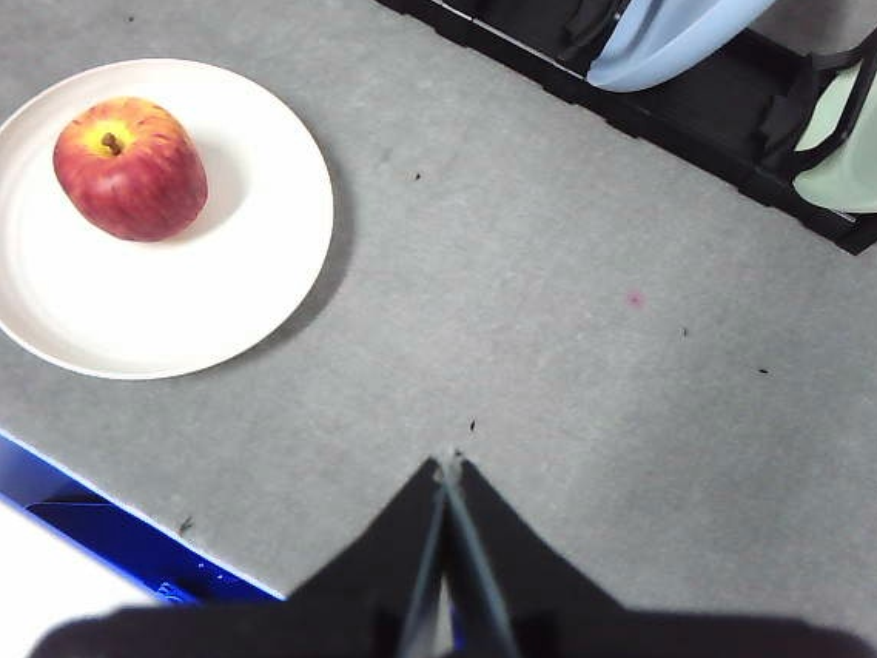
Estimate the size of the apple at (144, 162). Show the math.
True size ≈ 6.7 cm
Endpoints: (77, 208), (187, 134)
Size in pixels = √((187 - 77)² + (208 - 134)²) = 133 px
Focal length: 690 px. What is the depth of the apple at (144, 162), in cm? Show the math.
Depth = focal length · true size / size in pixels = 690 · 6.7 / 133 = 34.8 cm
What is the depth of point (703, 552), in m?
0.395
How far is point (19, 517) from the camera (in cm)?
35.4
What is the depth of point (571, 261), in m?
0.441
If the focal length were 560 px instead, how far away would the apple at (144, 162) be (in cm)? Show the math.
Depth = focal length · true size / size in pixels = 560 · 6.7 / 133 = 28.2 cm
